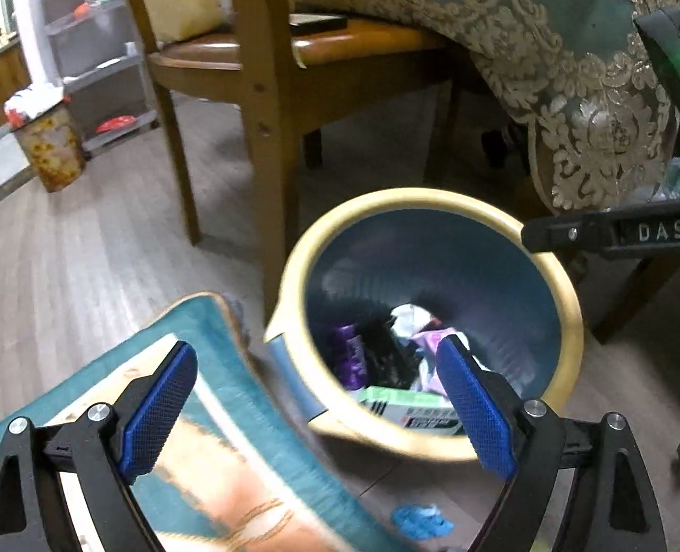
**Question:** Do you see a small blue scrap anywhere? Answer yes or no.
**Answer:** yes

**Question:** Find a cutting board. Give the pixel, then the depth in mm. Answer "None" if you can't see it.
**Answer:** None

